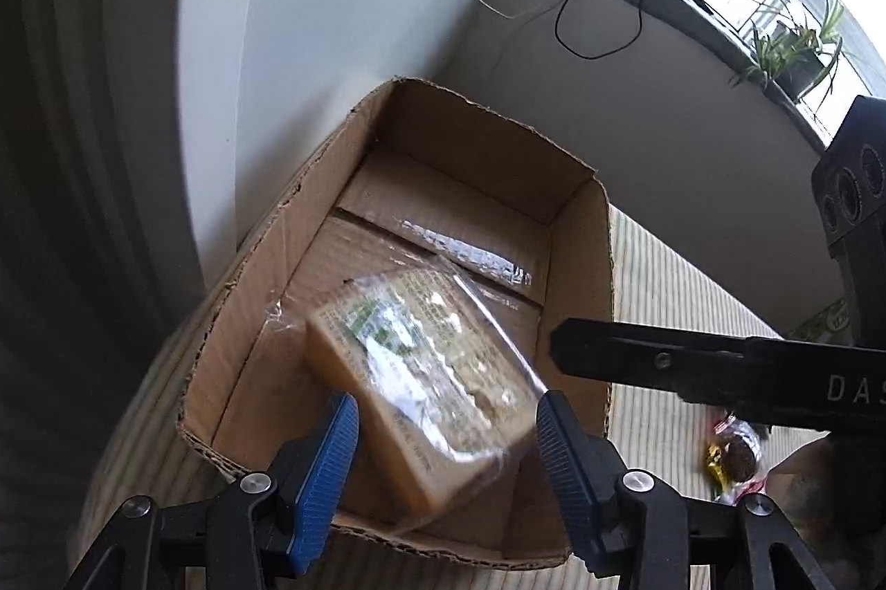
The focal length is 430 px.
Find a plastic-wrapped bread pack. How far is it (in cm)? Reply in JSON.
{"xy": [423, 378], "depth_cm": 18.4}
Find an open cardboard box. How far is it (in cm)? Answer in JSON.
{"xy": [581, 219], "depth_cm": 29.0}
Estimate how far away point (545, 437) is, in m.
0.102
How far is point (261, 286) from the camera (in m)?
0.181
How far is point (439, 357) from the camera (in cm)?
19.2
